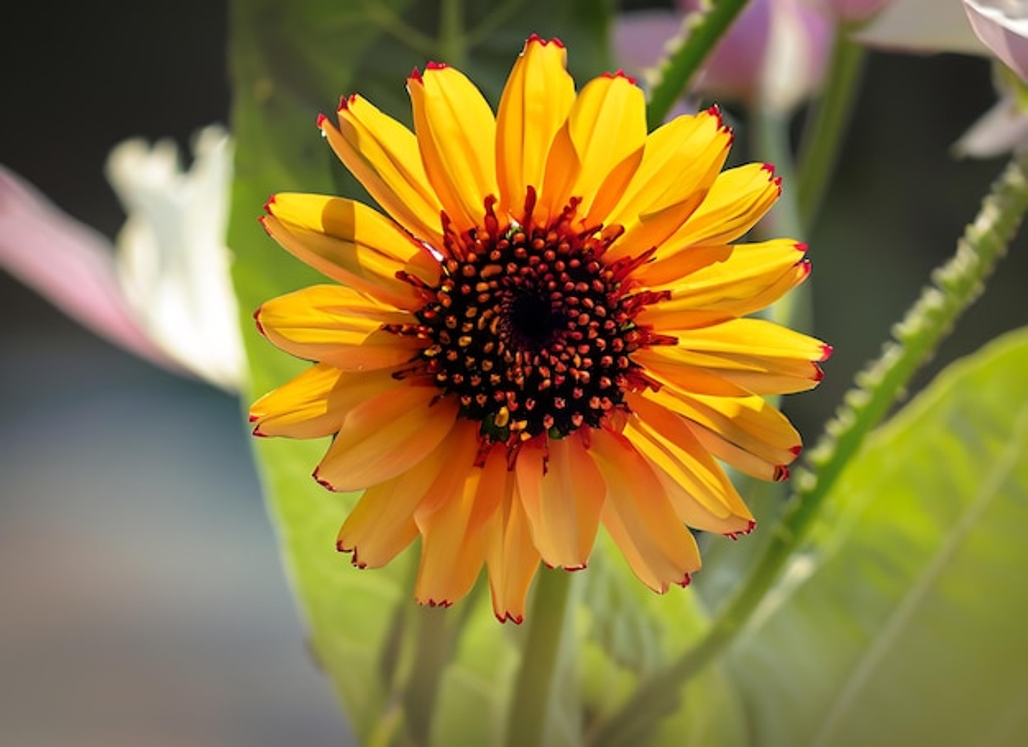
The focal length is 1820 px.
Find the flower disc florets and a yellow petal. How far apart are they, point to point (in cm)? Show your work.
Flower disc florets: at (532, 325), depth ≈ 30.6 cm
Yellow petal: at (739, 357), depth ≈ 29.6 cm
Gap in the image plane ≈ 3.4 cm
Depth gap = 30.6 − 29.6 = 1.0 cm
Distance = √(gap in the image plane² + depth gap²) = √(3.4² + 1.0²) = 3.5 cm
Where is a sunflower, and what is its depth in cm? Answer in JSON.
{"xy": [537, 332], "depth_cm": 30.6}
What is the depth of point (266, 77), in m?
0.39
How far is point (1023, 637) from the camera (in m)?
0.40
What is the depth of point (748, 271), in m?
0.29
